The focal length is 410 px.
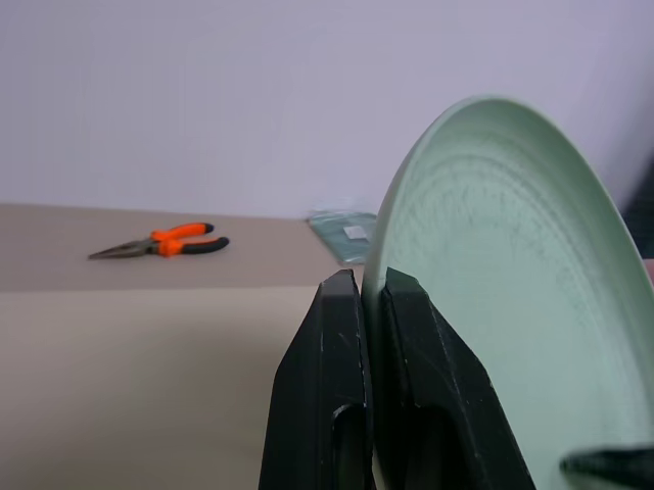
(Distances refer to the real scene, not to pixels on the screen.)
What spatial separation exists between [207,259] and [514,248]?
0.408 m

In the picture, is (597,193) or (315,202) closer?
(597,193)

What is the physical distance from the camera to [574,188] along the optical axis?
0.196 metres

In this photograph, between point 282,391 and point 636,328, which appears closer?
point 282,391

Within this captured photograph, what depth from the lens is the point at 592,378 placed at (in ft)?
0.621

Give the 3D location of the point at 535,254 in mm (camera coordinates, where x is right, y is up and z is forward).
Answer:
(95, -4, 183)

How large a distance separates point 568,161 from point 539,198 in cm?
2.4

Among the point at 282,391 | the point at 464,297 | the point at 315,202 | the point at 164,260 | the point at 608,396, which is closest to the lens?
the point at 282,391

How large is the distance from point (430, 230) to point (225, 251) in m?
0.439

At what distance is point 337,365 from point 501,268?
0.121m

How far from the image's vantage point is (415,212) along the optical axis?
132mm

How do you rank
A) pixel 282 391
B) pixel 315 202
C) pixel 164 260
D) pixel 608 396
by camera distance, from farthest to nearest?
pixel 315 202
pixel 164 260
pixel 608 396
pixel 282 391

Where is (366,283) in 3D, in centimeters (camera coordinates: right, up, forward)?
(0.8, -0.8, 8.5)

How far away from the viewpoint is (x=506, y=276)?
0.164 m

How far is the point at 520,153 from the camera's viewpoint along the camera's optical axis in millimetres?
177

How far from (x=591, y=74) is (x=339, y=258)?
67.5cm

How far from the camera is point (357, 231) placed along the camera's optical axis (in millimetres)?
658

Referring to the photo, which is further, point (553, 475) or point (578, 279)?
point (578, 279)

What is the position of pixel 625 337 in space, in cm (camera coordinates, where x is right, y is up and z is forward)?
(15.2, -4.6, 20.3)

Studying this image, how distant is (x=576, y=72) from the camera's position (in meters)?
0.801

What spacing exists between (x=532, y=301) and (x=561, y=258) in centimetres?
3.7

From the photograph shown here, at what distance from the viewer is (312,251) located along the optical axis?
60.9 centimetres

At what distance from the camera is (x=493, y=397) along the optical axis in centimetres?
6.2
